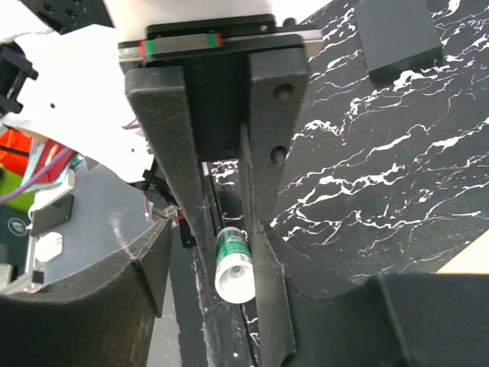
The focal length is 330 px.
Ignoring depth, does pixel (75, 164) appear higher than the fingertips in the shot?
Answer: Yes.
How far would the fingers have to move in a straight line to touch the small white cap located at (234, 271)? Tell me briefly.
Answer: The small white cap located at (234, 271) sits 2.5 cm from the gripper's fingertips.
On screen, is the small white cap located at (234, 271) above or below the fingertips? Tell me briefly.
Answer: The small white cap located at (234, 271) appears below the fingertips in the shot.
